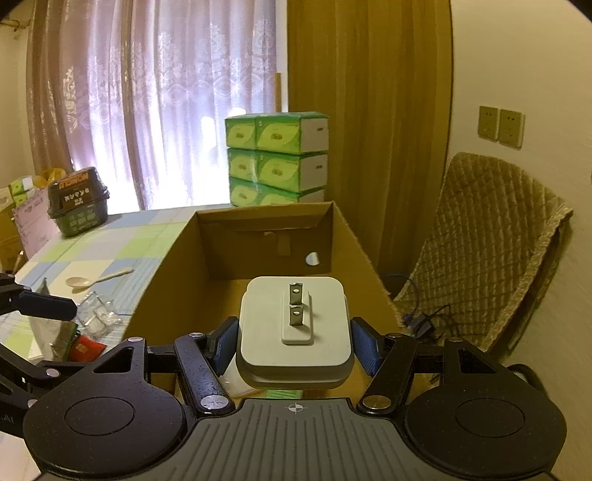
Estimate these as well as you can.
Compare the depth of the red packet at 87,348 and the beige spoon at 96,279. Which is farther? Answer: beige spoon
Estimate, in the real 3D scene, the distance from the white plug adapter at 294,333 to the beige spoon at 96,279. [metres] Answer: 0.532
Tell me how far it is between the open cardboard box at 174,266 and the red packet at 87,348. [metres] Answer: 0.191
